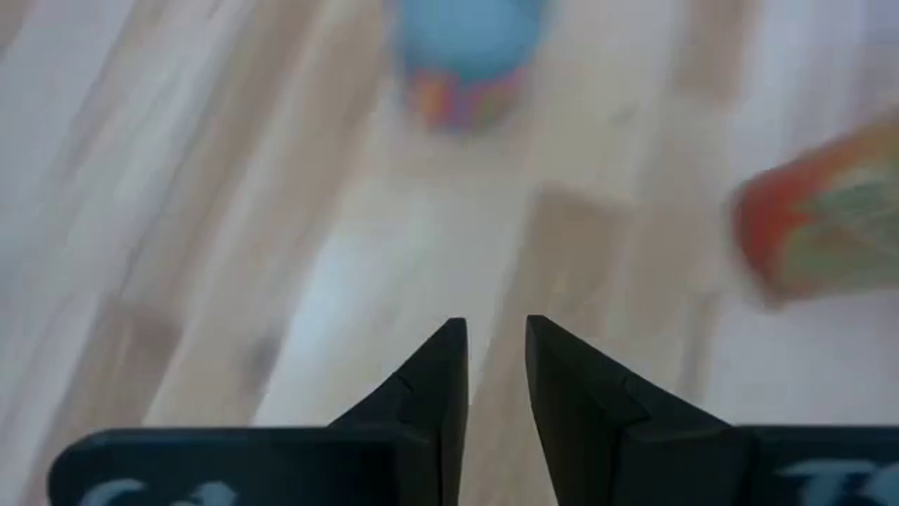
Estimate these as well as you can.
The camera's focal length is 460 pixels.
To grasp the orange can, the jaws have to slide right.
In the eye-in-hand camera, the up/down gap between the gripper's aim and the orange can is 0.1 cm up.
The camera is separated from the orange can by 19.7 cm.
